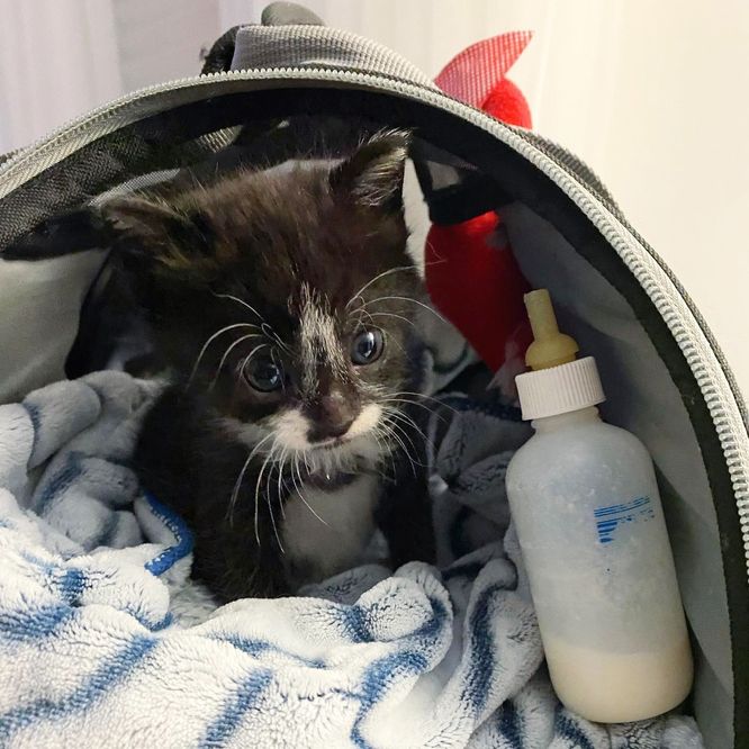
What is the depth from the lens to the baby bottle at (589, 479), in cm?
20.2
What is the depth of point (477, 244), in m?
0.269
